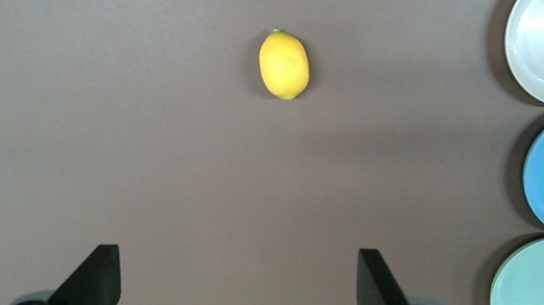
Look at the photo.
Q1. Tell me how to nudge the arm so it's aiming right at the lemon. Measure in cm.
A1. right 3.4, then up 10.3

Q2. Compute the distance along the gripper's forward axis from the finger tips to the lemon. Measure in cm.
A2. 35.0

